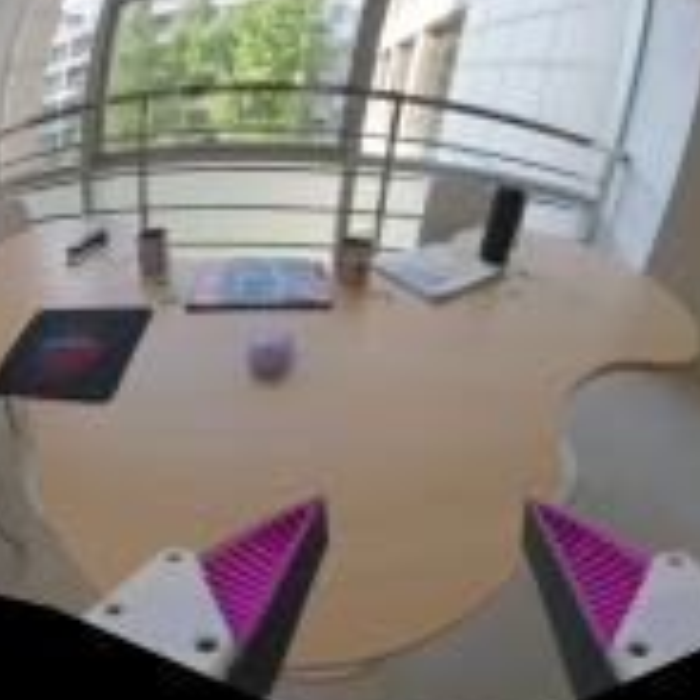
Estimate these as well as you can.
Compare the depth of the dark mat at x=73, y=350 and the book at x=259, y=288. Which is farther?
The book is farther.
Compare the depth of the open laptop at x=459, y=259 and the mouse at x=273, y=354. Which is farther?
The open laptop is farther.
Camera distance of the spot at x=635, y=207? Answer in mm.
Close to 1849 mm.
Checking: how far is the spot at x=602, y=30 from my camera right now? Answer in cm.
I'd say 174.1 cm.
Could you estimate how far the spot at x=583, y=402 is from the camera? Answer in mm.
Approximately 1867 mm.
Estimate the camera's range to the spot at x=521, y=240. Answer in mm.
The depth is 1245 mm.
